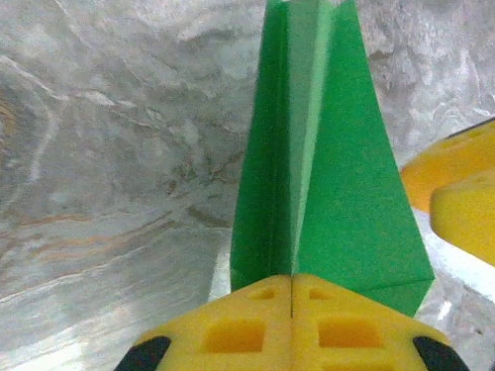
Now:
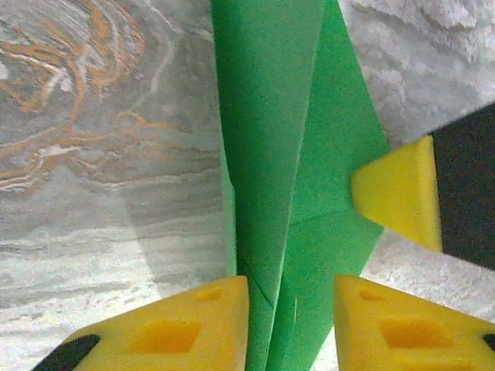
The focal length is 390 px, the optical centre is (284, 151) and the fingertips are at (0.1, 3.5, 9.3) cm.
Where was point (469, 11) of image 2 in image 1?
[387, 36]
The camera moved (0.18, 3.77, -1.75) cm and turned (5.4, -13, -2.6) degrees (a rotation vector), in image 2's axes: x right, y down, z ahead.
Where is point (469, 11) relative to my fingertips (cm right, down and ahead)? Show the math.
Match in image 1: (387, 36)
Lens distortion: small
With the camera's turn undone = (387, 36) rotated by (-5.4, 13, 2.6) degrees = (491, 74)
Parallax in y = 74 - 11 = 63 px
Pixels from centre = 74 - 151 = -77 px
Depth = (focal length * move down - pixels from centre * move ahead) / parallax = (390 * 3.77 - (-77) * (-1.75)) / 63 = (1470.3 - 134.75) / 63 = 1335.55 / 63 = 21.2 cm
Right of the camera: about 10.3 cm
Down from the camera: about -7.8 cm
Offset = (right, down, depth) - fingertips = (10.3, -7.8, 21.2) - (0.1, 3.5, 9.3) = (10.2, -11.3, 11.9) cm
Is that point where the fingertips would close? no
